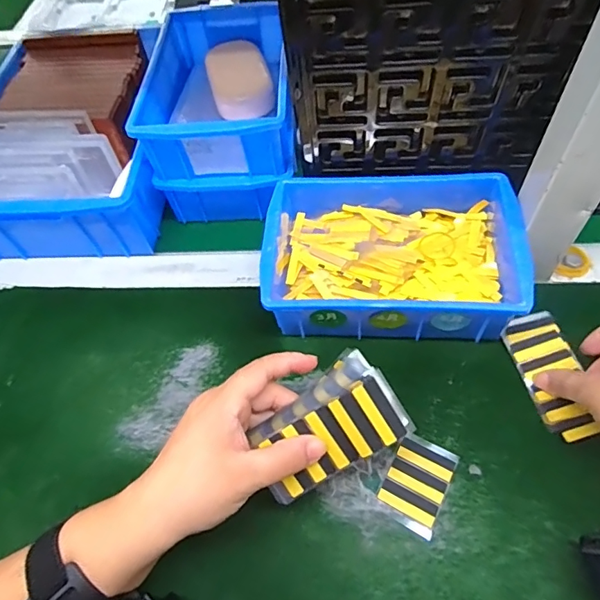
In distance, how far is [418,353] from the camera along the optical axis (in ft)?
1.267

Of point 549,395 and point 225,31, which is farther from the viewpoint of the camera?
point 225,31

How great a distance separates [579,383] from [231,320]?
0.273 metres

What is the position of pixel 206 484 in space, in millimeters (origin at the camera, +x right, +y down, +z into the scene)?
(-52, 102, 260)

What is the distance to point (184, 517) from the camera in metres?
0.262

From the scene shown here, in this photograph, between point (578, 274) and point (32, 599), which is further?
point (578, 274)

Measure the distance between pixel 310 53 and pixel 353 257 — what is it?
0.159 metres

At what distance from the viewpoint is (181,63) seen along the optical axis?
507 millimetres

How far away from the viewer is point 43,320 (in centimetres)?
43.6

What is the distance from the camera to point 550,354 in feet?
1.213

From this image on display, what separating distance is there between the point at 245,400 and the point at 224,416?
1.7 centimetres

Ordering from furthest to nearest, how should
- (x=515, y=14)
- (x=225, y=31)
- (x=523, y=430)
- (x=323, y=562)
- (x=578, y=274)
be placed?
(x=225, y=31) > (x=578, y=274) > (x=523, y=430) > (x=323, y=562) > (x=515, y=14)

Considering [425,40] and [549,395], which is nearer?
[425,40]

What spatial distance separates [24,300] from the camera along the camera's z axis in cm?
45.4

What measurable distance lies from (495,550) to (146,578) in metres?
0.222

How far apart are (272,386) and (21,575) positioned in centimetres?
17.2

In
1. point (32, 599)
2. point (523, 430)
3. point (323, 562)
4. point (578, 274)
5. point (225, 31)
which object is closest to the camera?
point (32, 599)

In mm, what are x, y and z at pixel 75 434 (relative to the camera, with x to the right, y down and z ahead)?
(-178, 107, 376)

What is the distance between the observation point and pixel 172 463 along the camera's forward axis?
0.882 feet

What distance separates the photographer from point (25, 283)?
46.8cm

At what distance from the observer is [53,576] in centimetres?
25.2

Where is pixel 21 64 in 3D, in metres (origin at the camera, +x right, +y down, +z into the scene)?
(-0.326, -0.275, 0.552)

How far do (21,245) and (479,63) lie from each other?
0.453 meters
